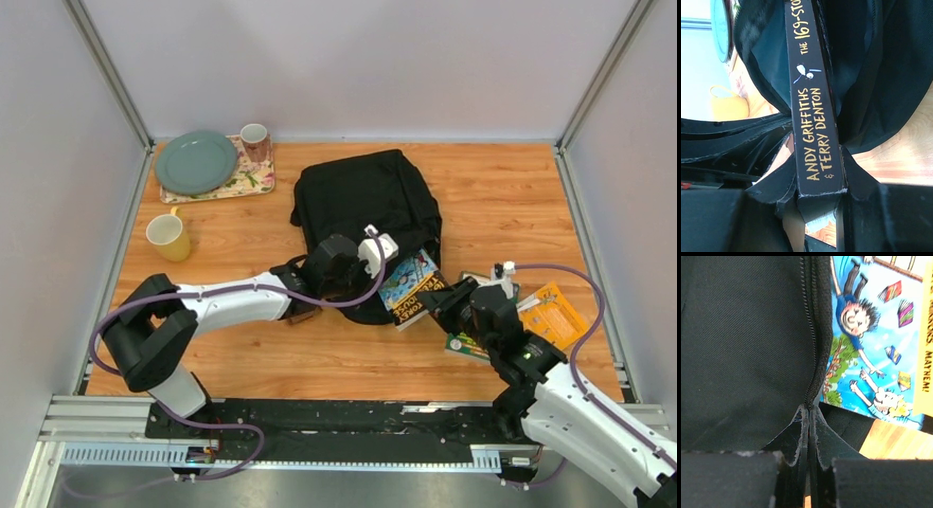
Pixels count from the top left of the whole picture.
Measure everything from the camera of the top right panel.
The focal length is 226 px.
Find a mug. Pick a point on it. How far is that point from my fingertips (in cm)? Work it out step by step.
Where the fingertips would meet: at (811, 151), depth ≈ 14.9 cm
Mug: at (727, 102), depth ≈ 62.6 cm
Ahead = object depth − fingertip depth = 62.6 − 14.9 = 47.7 cm
Right of the fingertips ≈ -25.6 cm
Down from the fingertips ≈ -8.0 cm
Total distance = √(ahead² + right² + down²) = √(47.7² + (-25.6)² + (-8.0)²) = 54.7 cm
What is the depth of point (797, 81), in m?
0.100
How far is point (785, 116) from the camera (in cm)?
23.1
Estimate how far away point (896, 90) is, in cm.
21.4
